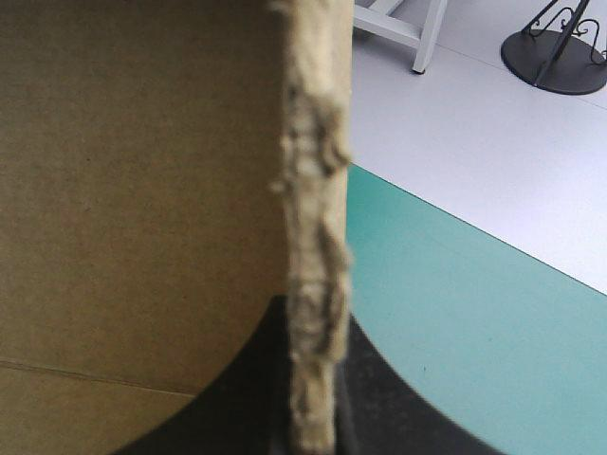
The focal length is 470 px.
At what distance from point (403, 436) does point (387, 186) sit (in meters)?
0.638

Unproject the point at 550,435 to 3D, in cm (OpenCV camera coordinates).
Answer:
(25.2, 23.4, 48.1)

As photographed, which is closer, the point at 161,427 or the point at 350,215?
the point at 161,427

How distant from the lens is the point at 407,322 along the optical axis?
55.5 cm

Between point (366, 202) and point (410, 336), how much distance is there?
0.202 meters

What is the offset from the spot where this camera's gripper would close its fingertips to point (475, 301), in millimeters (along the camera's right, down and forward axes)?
(210, 86, 453)

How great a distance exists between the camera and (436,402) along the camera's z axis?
49.9 cm

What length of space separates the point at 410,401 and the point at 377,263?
1.765 ft

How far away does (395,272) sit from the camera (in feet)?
1.957

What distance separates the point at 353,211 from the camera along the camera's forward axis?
0.655 meters

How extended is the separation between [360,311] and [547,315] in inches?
8.83

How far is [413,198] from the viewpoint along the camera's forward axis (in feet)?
2.224

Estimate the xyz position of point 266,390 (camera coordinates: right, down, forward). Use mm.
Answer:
(-6, 30, 76)

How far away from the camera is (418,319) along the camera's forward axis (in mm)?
557

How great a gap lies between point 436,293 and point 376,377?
0.529 m

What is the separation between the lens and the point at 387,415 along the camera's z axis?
2.73 inches

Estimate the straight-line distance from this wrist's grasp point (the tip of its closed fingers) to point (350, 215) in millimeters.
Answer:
532

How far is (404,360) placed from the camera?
0.526 m

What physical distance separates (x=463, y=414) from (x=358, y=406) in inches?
19.16

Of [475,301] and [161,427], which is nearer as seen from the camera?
[161,427]

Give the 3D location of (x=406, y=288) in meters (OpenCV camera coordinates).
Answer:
(0.129, 0.103, 0.583)

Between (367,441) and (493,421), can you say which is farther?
(493,421)

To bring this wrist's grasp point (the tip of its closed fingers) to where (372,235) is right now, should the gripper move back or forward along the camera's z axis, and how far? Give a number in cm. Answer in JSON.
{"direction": "forward", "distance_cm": 50.8}

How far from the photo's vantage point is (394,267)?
0.601 meters
